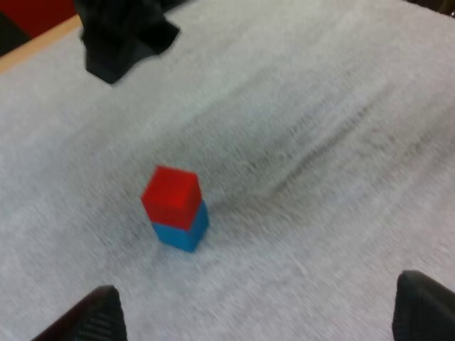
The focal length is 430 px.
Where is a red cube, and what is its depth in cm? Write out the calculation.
Pixel: (171, 198)
Opposite edges: (145, 190), (200, 204)
Apparent size = √((200 - 145)² + (204 - 190)²) = 57 px
Physical size ≈ 5.4 cm
Distance = focal length · physical size / apparent size = 430 · 5.4 / 57 = 40.7 cm
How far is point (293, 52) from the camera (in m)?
0.618
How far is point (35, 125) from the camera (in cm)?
56.7
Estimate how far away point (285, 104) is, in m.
0.553
